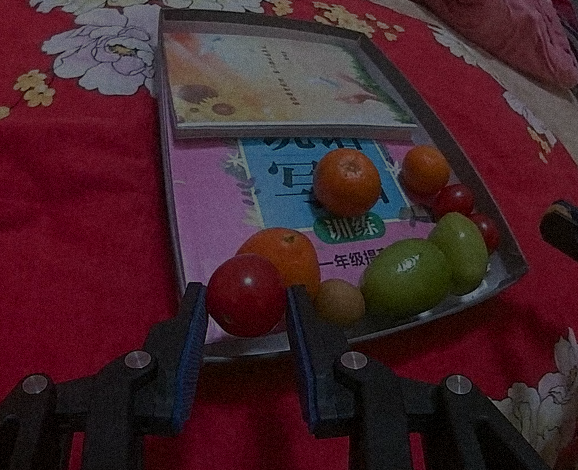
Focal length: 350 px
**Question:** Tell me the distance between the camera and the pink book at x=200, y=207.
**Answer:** From where the picture was taken, the pink book at x=200, y=207 is about 19.0 centimetres away.

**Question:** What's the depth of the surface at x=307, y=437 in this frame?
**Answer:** From the lens, the surface at x=307, y=437 is about 14.6 centimetres away.

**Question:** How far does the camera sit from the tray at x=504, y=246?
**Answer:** The tray at x=504, y=246 appears at a camera distance of 22.2 centimetres.

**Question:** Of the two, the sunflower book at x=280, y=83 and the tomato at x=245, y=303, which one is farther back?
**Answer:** Of the sunflower book at x=280, y=83 and the tomato at x=245, y=303, the one farther from the camera is the sunflower book.

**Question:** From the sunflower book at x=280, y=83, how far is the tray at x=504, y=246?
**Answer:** The vector from the sunflower book at x=280, y=83 to the tray at x=504, y=246 has a length of 21.9 centimetres.

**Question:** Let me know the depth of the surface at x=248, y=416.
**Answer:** The distance between the lens and the surface at x=248, y=416 is 14.2 centimetres.

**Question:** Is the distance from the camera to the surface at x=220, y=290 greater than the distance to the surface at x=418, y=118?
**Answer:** No

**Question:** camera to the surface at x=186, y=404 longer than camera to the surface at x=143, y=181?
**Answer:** No

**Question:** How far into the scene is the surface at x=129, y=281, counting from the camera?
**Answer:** Along the camera's viewing axis, the surface at x=129, y=281 is 15.7 centimetres out.

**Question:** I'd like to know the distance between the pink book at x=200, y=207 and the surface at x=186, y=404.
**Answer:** A straight line from the pink book at x=200, y=207 to the surface at x=186, y=404 would be 13.0 centimetres long.

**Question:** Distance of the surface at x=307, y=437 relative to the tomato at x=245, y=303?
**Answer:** As the crow flies, the tomato at x=245, y=303 to the surface at x=307, y=437 is 8.5 centimetres.

